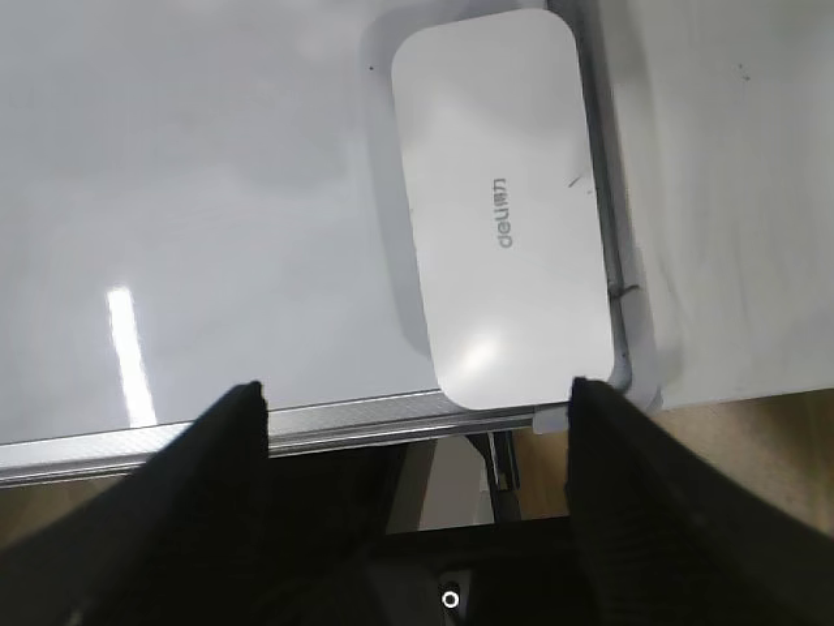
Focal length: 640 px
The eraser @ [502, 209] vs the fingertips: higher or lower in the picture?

higher

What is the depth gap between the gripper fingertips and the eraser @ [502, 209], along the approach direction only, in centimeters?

9.8

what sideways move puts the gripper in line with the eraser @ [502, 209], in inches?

1.2 to the right

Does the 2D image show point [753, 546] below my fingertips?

yes

